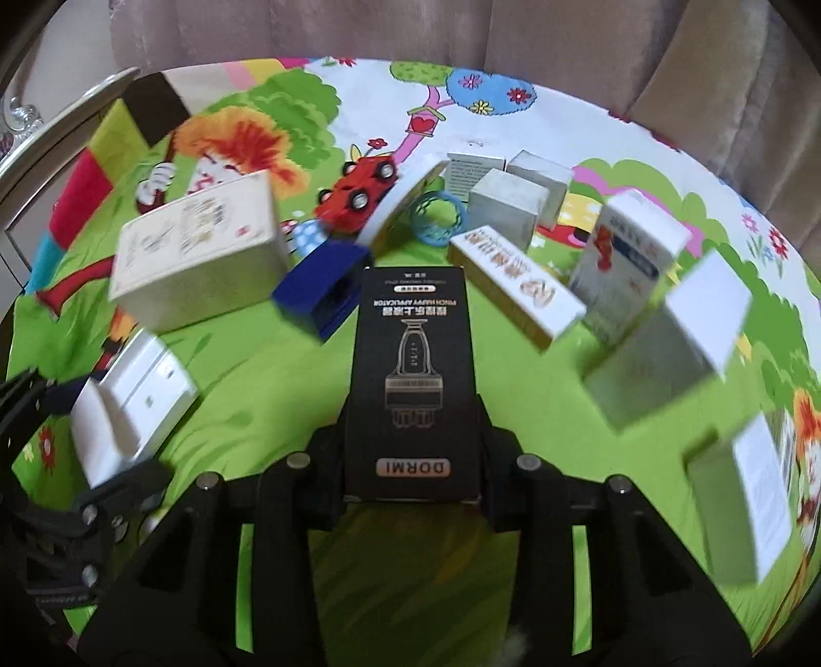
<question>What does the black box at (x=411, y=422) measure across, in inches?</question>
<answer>I'd put it at 1.4 in.</answer>
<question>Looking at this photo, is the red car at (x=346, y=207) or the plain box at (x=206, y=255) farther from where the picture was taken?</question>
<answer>The red car, I'd say.</answer>
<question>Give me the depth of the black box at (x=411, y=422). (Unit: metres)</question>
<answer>Looks like 0.083 m.</answer>
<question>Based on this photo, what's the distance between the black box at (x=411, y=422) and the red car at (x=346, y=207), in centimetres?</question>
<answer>Straight line: 13.0 cm.</answer>
